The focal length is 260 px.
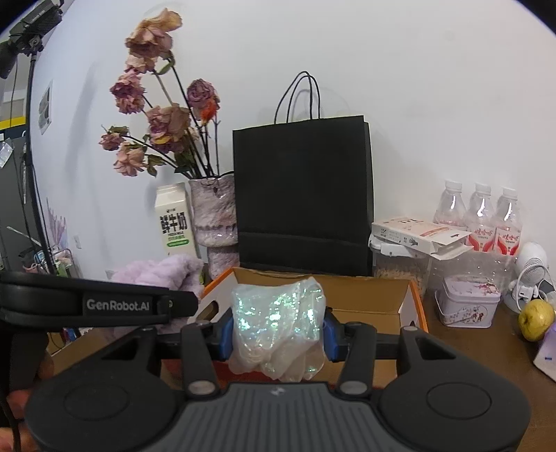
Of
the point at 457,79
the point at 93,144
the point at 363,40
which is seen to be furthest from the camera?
the point at 93,144

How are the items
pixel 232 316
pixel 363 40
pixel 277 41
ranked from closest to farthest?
1. pixel 232 316
2. pixel 363 40
3. pixel 277 41

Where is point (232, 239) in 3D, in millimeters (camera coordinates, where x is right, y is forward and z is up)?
(-94, 524, 24)

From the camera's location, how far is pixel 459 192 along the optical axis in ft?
1.20

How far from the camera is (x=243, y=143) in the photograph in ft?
1.45

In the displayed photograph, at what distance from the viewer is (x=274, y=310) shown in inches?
4.59

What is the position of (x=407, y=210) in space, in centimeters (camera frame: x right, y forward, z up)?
(24.9, 45.3, 8.0)

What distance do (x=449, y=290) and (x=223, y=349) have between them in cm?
39.1

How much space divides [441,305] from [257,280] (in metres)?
0.33

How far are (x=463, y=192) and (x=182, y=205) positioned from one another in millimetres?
565

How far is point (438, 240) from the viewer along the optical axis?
12.37 inches

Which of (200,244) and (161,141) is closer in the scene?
(161,141)

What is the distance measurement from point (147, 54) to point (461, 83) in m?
0.53

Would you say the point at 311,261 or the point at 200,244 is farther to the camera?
the point at 200,244

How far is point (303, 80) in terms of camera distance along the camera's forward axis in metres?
0.44

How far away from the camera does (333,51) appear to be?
1.290 feet

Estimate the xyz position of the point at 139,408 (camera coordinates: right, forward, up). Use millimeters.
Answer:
(-31, 43, -35)

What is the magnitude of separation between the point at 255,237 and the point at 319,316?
38.7 centimetres

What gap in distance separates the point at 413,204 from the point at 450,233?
12.9 centimetres

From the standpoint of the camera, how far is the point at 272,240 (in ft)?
1.56

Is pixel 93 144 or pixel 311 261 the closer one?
pixel 311 261

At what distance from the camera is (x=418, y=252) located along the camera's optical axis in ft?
1.17

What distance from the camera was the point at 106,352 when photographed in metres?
0.07
